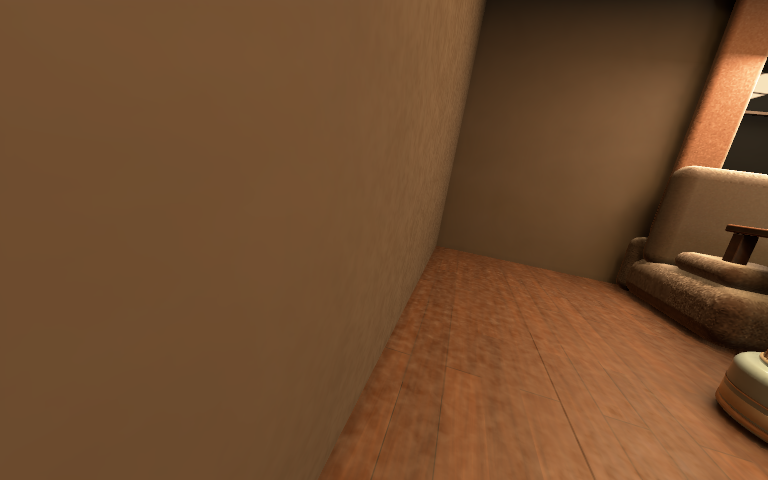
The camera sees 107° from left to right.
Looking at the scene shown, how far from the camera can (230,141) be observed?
0.733ft

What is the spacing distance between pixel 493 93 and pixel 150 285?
3.306 meters

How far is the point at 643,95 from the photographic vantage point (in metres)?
2.536

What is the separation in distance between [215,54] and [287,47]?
87mm

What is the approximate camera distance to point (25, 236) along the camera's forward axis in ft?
0.419

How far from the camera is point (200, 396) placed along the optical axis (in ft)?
0.821

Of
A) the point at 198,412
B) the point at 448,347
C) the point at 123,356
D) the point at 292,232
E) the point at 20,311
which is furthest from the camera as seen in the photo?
the point at 448,347

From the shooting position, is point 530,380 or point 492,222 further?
point 492,222

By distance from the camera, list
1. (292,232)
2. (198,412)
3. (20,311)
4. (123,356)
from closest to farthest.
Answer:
(20,311) < (123,356) < (198,412) < (292,232)

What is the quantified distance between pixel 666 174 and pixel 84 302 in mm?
3717

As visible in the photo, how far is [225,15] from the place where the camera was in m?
0.197

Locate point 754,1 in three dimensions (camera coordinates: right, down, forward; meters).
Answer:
(2.743, -1.765, 2.103)

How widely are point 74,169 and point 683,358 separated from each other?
7.663ft

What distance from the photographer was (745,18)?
2131 millimetres

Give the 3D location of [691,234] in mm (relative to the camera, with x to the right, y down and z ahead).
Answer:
(2432, -43, 2246)

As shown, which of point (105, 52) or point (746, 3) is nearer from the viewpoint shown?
point (105, 52)

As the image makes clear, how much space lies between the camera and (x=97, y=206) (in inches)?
5.93

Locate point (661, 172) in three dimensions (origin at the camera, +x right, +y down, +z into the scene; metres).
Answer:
(2.536, -0.617, 2.596)

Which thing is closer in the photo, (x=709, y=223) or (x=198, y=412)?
(x=198, y=412)

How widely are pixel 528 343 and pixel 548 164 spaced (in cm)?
210.9

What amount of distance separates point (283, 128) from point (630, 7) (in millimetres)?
3649

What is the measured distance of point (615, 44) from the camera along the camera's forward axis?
8.289ft

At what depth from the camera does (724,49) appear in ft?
7.219
